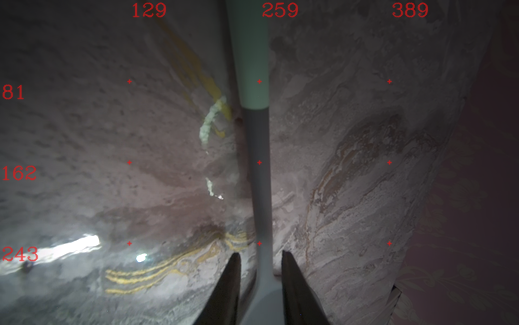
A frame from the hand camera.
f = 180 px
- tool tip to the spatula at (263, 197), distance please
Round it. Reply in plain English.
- I estimate 0.03 metres.
